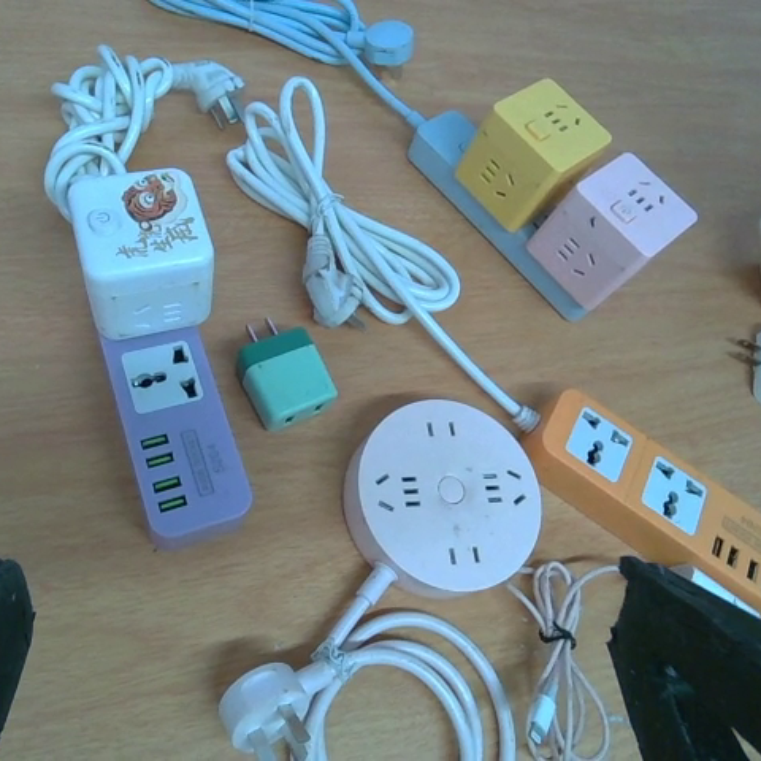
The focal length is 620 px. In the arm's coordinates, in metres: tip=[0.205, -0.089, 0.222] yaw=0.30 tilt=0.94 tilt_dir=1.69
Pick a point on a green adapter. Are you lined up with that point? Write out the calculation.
Green adapter: pixel (284, 379)
Spot straight below the gripper: (208, 653)
Error right in the picture ≈ 0.027 m
Error up in the picture ≈ 0.131 m
Picture right, in the arm's axes = (cos(yaw), sin(yaw)) = (cos(0.30), sin(0.30)) = (0.955, 0.296)
Picture up, in the arm's axes = (-sin(yaw), cos(yaw)) = (-0.296, 0.955)
Move = error right × picture right + error up × picture up = 0.027 × (0.955, 0.296) + 0.131 × (-0.296, 0.955) = (-0.013, 0.133) m
Goal = tip + move = (0.205, -0.089) + (-0.013, 0.133) = (0.192, 0.044) m
Length of the move = √((-0.013)² + 0.133²) = 0.134 m
Lined up (within 0.02 m)? 0.134 ≥ 0.02, so no
